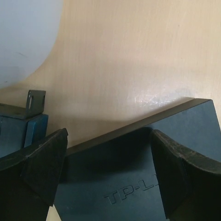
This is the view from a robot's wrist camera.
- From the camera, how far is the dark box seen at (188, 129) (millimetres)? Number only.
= 146
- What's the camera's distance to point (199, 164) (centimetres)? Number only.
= 7.5
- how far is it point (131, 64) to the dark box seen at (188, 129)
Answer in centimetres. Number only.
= 7.5
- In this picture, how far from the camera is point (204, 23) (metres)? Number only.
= 0.166
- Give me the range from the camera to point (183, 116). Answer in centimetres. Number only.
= 14.5
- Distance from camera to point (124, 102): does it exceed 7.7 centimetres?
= yes
